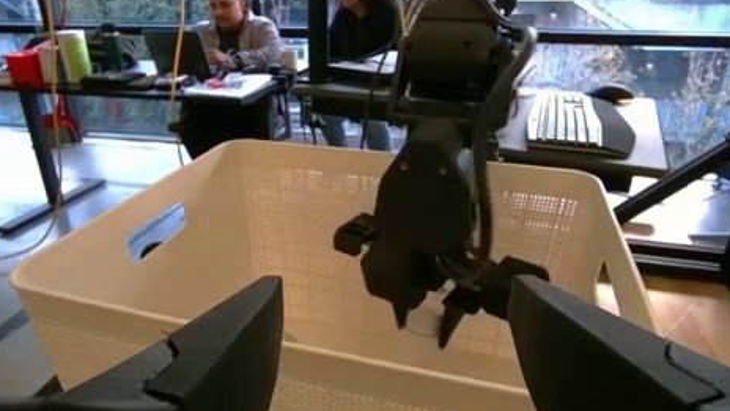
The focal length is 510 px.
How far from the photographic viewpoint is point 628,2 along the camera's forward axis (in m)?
2.970

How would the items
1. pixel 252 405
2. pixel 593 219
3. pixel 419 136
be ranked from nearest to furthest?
pixel 252 405
pixel 419 136
pixel 593 219

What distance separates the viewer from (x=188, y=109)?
219.0 centimetres

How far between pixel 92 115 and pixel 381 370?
3997 millimetres

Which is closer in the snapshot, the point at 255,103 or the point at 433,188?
the point at 433,188

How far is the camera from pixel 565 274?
48.0cm

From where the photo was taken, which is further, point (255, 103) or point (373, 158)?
point (255, 103)

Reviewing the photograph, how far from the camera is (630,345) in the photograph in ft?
0.241

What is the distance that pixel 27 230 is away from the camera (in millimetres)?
2553

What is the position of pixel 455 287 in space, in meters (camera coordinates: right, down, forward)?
(0.076, 0.069, 0.435)

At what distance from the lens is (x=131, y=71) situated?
227.8cm

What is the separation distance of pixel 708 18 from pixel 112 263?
3.499 metres

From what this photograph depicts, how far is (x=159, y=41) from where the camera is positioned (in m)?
2.299

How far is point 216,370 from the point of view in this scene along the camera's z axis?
0.066m

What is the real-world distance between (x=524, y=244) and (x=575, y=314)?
1.401ft

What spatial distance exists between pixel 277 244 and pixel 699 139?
3392mm

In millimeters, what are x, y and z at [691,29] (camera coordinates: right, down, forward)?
(1843, -998, 2971)

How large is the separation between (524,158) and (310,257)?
53.8 centimetres

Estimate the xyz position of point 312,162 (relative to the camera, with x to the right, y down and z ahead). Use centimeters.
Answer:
(-5.5, -4.4, 52.3)

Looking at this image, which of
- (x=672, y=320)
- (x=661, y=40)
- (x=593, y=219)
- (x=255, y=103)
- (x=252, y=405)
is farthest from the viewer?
(x=661, y=40)

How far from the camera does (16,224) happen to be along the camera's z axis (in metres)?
2.553

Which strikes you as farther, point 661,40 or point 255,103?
point 661,40

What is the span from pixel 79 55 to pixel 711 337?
94.66 inches
